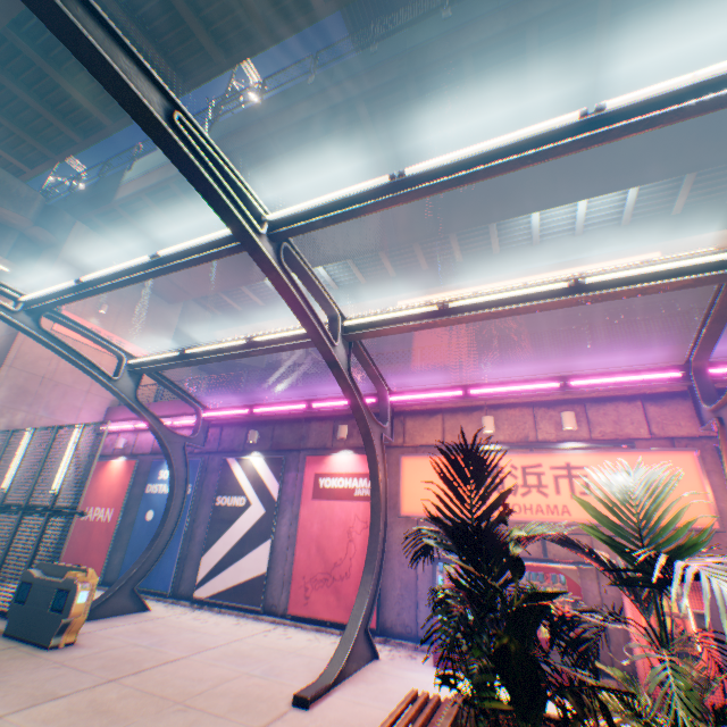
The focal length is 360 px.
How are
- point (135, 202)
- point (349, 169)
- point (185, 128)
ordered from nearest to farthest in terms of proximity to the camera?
point (185, 128) → point (349, 169) → point (135, 202)

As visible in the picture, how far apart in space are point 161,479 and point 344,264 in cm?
1314

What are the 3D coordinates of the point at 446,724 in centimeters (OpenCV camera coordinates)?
(76, 327, 330)

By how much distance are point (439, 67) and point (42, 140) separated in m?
15.2

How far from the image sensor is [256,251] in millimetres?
5777

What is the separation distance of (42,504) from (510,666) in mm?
12327

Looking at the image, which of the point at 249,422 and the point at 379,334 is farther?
the point at 249,422

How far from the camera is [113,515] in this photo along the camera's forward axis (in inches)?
561

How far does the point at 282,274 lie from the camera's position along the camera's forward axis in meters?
6.15

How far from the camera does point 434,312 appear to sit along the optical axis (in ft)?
24.8

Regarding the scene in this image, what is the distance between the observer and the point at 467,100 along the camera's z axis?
463 inches

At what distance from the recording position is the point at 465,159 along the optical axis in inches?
192

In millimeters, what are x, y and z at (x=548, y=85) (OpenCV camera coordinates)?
(5796, -8721, 11414)

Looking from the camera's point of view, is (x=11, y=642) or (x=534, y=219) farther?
(x=534, y=219)

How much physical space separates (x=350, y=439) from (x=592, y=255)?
13.3 m

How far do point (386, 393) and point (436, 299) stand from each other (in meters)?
10.4

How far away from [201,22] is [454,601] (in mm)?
15259

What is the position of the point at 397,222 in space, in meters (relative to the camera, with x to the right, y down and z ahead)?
(1.36, -5.72, 14.70)

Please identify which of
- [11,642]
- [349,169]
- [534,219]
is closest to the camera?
[11,642]

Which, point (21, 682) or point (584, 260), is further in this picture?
point (584, 260)

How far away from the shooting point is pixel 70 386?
16.1 meters

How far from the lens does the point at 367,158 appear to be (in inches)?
556

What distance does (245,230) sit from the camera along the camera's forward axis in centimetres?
545
